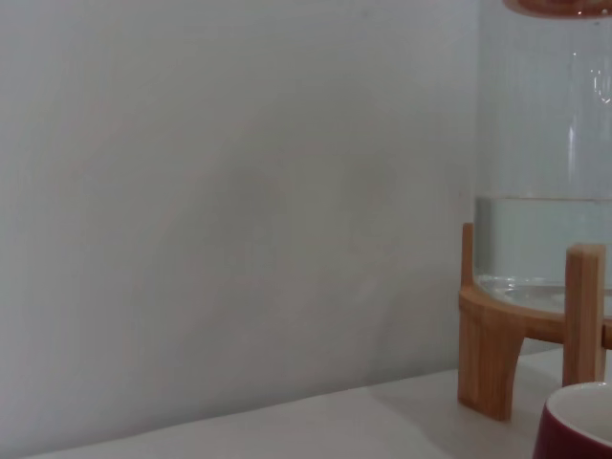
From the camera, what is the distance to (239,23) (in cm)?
41.7

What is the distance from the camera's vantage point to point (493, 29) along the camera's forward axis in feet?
1.274

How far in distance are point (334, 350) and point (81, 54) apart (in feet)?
0.971

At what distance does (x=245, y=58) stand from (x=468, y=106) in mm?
210

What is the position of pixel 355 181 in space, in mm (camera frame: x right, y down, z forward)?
(46, -42, 479)

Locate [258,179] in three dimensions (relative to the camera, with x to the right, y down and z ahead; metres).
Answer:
(-0.031, -0.040, 0.443)

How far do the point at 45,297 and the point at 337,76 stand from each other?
267 millimetres

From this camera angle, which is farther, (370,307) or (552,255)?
(370,307)

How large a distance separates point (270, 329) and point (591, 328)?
0.808ft

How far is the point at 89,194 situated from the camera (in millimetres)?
394

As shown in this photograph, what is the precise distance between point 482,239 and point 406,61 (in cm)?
18.6

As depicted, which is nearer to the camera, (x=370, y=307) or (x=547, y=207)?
(x=547, y=207)

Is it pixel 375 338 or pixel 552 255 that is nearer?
pixel 552 255

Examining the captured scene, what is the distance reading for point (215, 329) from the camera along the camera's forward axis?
0.445 meters

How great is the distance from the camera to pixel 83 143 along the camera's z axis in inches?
15.25

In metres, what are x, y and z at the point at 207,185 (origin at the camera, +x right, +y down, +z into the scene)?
(-0.068, -0.034, 0.427)

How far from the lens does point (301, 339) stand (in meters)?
0.478

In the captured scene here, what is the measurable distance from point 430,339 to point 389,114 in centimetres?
20.8

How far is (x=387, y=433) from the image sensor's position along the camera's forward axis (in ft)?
1.345

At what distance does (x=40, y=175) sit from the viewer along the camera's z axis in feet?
1.246

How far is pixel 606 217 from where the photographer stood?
0.315 metres
